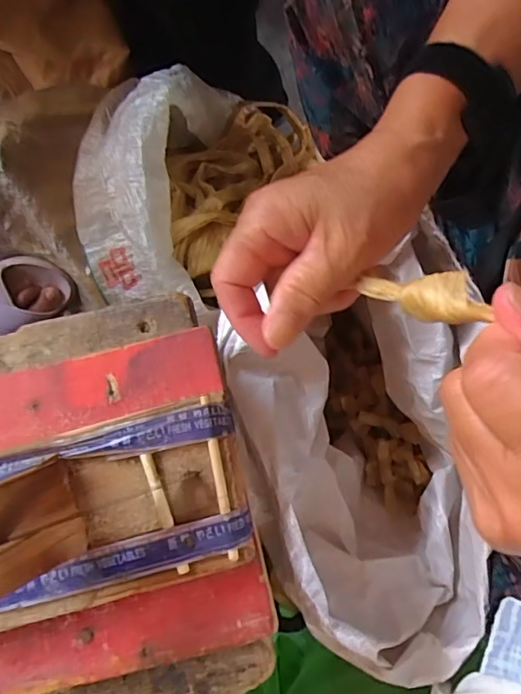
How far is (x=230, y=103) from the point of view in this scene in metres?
0.662

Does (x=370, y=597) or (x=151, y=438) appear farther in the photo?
(x=370, y=597)

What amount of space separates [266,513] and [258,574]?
168 mm

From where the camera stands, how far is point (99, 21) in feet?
2.074

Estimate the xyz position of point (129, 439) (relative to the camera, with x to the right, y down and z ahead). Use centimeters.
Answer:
(-6.8, 4.7, 27.6)

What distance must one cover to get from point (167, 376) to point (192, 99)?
0.364 metres

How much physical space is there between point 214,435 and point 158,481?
0.120 feet

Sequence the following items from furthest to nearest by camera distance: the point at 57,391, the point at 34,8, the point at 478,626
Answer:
1. the point at 34,8
2. the point at 478,626
3. the point at 57,391

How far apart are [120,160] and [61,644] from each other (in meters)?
0.390

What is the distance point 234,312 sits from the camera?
0.240m

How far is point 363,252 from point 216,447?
0.413 ft

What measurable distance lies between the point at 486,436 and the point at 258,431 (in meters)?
0.234

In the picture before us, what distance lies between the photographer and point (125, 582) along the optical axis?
0.272 m

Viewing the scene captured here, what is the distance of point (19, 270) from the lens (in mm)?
626

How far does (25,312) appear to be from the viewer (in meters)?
0.634

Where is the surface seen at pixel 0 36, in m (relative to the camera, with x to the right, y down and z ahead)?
(-0.282, -0.339, 0.546)

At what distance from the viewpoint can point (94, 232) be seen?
0.561 m

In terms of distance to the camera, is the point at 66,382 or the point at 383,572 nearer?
the point at 66,382

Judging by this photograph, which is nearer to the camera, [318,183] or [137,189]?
[318,183]

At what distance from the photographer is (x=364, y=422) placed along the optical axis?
571 mm

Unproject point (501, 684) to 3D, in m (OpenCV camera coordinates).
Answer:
(0.158, 0.217, 0.345)

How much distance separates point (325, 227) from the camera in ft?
0.724

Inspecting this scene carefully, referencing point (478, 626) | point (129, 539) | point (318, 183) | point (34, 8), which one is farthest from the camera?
point (34, 8)
